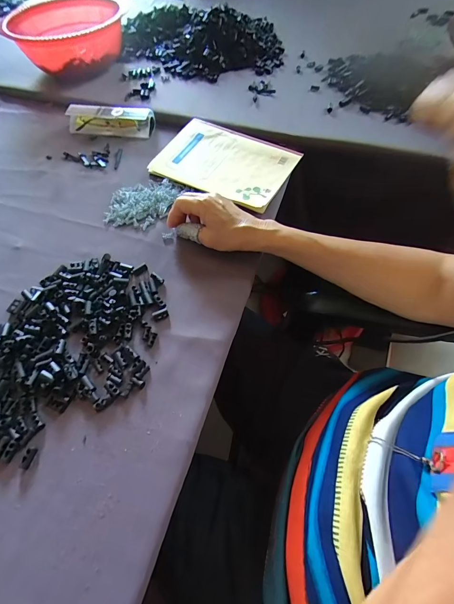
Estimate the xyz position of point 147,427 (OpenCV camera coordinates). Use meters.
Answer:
(-0.076, 0.120, 0.307)

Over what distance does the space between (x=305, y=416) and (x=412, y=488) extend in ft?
0.763

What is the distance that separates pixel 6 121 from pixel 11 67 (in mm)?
213

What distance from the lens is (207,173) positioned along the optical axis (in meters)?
0.477

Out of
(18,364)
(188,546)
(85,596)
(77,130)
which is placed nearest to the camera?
(85,596)

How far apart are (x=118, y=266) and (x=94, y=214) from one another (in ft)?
0.385

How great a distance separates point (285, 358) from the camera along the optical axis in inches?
18.68

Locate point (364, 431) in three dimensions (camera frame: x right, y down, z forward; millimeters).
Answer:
(127, 118, 289)

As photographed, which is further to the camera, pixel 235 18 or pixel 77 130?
pixel 235 18

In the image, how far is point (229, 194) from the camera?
459mm

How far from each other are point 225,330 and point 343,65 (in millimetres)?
599

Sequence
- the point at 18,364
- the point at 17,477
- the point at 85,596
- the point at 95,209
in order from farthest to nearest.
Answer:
the point at 95,209
the point at 18,364
the point at 17,477
the point at 85,596

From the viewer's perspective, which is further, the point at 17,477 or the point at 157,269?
the point at 157,269

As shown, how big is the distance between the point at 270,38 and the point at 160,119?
0.359m

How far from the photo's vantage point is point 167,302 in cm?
37.1

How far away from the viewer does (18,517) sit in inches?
10.92

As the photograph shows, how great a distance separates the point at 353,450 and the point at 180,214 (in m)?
0.321

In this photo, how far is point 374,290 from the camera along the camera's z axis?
14.23 inches

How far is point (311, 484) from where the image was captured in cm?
28.8

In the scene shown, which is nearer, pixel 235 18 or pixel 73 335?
pixel 73 335

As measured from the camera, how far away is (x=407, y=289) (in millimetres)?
345

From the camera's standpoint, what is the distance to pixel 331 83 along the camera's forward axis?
57.8 centimetres

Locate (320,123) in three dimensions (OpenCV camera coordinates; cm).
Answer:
(17.1, -32.7, 54.6)
